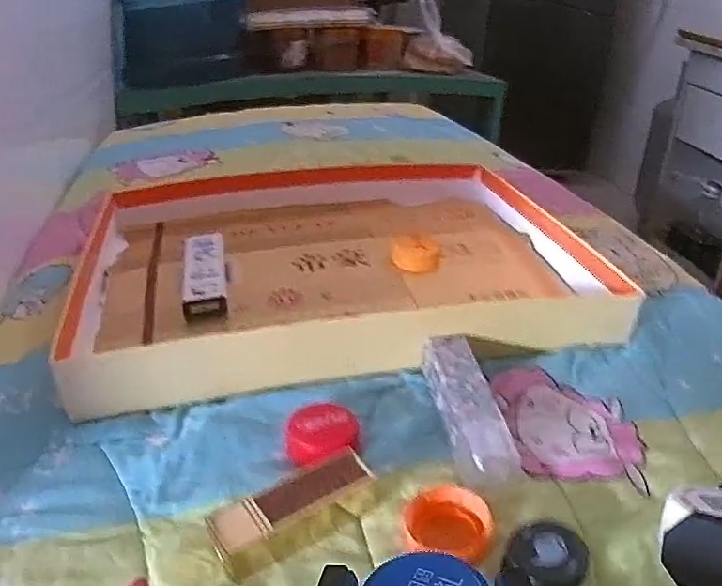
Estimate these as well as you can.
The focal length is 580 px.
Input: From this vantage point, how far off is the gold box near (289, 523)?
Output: 17.9 cm.
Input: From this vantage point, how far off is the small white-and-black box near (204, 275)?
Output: 32.8 cm.
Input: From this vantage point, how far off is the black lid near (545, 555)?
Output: 17.0 cm.
